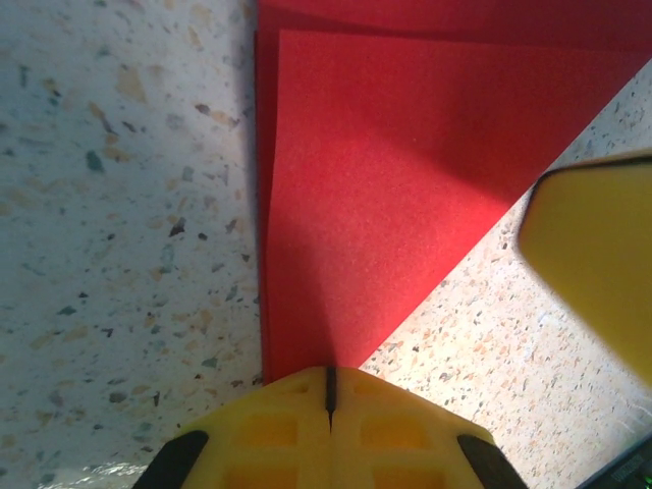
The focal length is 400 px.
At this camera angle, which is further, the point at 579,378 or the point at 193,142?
the point at 579,378

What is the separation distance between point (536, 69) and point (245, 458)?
0.104 meters

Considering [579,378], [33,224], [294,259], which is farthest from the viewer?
[579,378]

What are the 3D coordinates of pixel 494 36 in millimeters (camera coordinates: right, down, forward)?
(37, -45, 86)

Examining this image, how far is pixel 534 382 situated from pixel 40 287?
0.173 m

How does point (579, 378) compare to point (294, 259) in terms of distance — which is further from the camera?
point (579, 378)

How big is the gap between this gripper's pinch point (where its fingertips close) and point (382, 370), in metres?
0.019

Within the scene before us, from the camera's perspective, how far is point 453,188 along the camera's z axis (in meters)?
0.093

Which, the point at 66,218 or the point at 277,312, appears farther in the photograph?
the point at 277,312

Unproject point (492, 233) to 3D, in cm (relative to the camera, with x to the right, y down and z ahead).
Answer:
(4.7, -0.3, 11.3)

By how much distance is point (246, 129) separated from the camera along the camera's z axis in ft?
0.215

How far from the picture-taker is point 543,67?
9.6 centimetres

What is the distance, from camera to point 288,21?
0.062 m

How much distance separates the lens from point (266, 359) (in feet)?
0.271

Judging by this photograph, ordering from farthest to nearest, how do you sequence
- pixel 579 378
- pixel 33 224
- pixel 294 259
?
pixel 579 378 → pixel 294 259 → pixel 33 224

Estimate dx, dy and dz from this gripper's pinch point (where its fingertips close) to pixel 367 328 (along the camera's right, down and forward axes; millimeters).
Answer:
(9, -14, 1)

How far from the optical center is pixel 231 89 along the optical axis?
0.062m

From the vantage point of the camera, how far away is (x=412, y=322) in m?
0.106

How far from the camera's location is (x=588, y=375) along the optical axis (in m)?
0.195

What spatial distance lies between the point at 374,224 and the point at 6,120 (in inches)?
2.44

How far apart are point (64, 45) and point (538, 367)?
0.179m

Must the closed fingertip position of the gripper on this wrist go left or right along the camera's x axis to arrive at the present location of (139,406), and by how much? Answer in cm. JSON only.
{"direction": "left", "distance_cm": 3.5}

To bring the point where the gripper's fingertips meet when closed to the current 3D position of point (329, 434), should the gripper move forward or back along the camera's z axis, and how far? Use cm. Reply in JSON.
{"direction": "back", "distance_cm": 3.0}

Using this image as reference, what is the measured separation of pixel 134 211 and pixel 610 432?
1.023 ft

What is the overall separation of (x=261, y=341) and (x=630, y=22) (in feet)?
0.412

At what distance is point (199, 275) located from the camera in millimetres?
70

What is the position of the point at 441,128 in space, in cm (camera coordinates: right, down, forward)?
(2.5, -2.5, 8.5)
